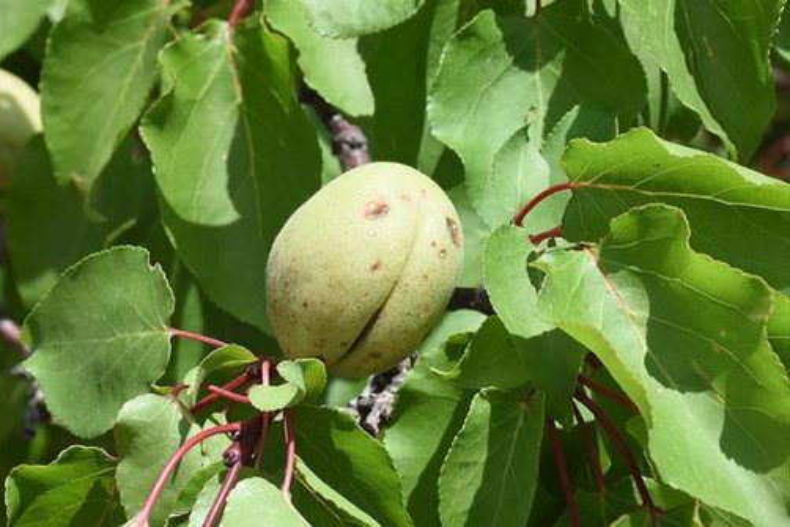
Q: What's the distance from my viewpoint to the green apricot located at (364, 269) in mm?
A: It's 466 mm away.
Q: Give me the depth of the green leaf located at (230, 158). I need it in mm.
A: Roughly 547 mm.
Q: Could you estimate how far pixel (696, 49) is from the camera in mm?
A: I'd estimate 512 mm.
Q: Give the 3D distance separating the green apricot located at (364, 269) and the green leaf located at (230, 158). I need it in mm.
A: Close to 90 mm.
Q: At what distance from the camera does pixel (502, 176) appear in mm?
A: 479 mm, roughly.
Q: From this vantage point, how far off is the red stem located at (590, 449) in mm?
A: Around 474 mm.
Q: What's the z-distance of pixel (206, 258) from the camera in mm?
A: It's 543 mm away.
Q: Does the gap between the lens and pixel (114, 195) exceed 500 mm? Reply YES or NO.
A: YES
